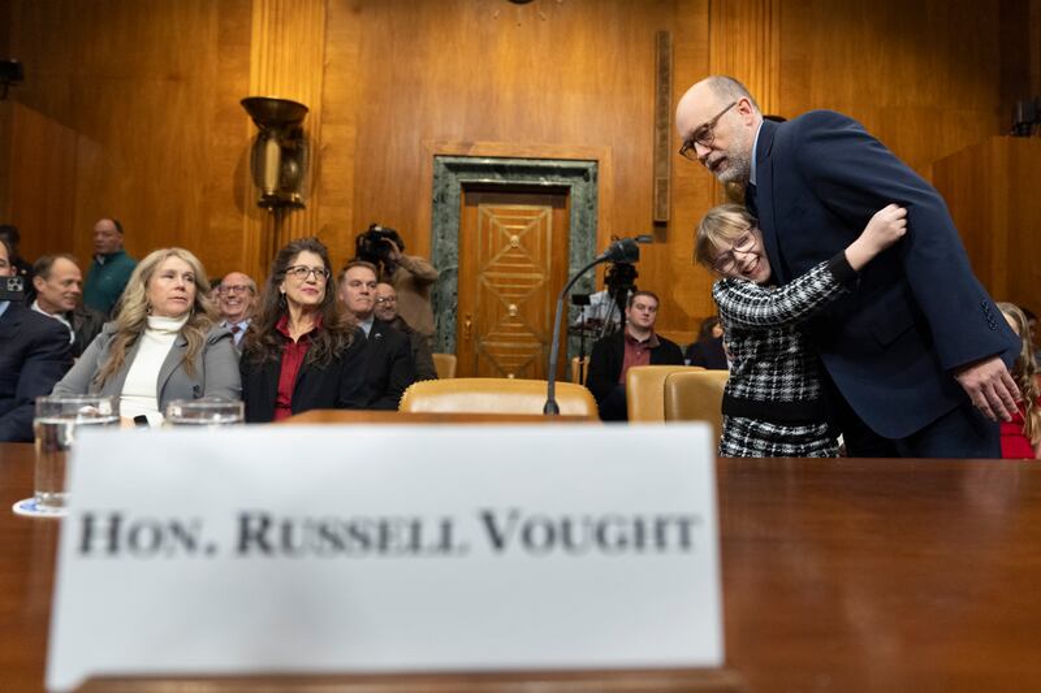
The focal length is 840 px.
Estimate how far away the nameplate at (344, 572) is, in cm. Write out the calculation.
Edge pixels: (59, 560), (718, 534)
Actual span ≈ 24.0 cm
Span in pixels = √((718 − 59)² + (560 − 534)²) = 660 px
Distance from the camera = focal length × actual span / span in pixels = 840 × 24.0 / 660 = 30.5 cm
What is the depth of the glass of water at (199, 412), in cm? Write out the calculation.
Edge pixels: (165, 413), (244, 411)
Actual span ≈ 6.8 cm
Span in pixels = √((244 − 165)² + (413 − 411)²) = 79 px
Distance from the camera = focal length × actual span / span in pixels = 840 × 6.8 / 79 = 72.3 cm
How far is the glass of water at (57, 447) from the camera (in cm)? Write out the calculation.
Edge pixels: (60, 395), (60, 516)
Actual span ≈ 11.9 cm
Span in pixels = 516 − 395 = 121 px
Distance from the camera = focal length × actual span / span in pixels = 840 × 11.9 / 121 = 82.6 cm
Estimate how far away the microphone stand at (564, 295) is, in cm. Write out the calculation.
Edge pixels: (607, 249), (545, 415)
Actual span ≈ 30.2 cm
Span in pixels = √((607 − 545)² + (415 − 249)²) = 177 px
Distance from the camera = focal length × actual span / span in pixels = 840 × 30.2 / 177 = 143.3 cm
